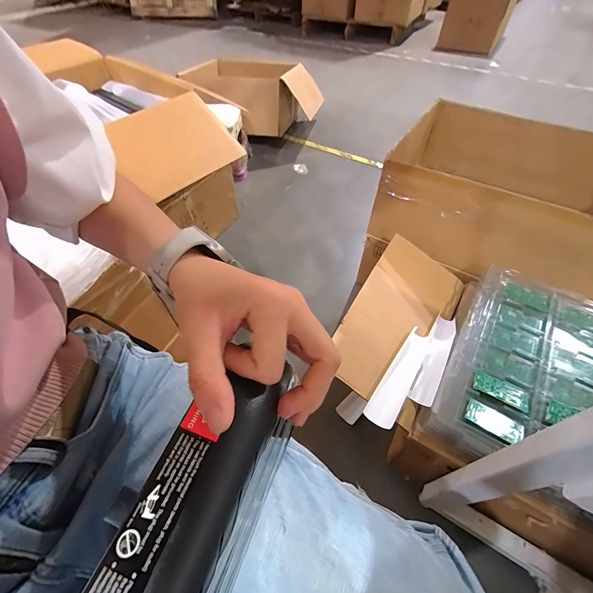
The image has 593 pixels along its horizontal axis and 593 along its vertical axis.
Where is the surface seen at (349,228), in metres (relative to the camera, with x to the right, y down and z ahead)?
(0.246, -0.317, 1.440)

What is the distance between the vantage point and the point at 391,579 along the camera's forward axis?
0.762 ft

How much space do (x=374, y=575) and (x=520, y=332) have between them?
621 mm

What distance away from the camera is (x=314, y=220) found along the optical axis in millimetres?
1533

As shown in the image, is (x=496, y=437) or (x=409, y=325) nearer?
(x=496, y=437)

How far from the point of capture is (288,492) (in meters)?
0.265

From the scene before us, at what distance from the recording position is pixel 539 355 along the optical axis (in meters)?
0.632

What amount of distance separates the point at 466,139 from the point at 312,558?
125.2cm

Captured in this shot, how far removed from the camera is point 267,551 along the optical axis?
239mm

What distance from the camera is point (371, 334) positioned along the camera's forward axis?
706 millimetres

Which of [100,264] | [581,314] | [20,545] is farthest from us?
[581,314]

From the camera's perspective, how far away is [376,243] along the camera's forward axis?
0.995 metres

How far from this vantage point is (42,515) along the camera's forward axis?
20.8 cm

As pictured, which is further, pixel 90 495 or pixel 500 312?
pixel 500 312

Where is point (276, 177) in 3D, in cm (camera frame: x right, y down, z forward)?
(-10.8, -64.9, 168.6)

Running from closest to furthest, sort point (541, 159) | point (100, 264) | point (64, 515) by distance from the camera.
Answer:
point (64, 515)
point (100, 264)
point (541, 159)

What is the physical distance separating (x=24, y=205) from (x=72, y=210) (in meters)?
0.030

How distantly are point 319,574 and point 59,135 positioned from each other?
1.241 feet

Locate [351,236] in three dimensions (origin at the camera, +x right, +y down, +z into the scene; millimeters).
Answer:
(252, -275, 1422)

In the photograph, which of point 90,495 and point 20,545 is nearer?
point 20,545

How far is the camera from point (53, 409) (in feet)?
0.791

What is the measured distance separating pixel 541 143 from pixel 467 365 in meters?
0.765

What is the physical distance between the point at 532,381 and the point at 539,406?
49 mm
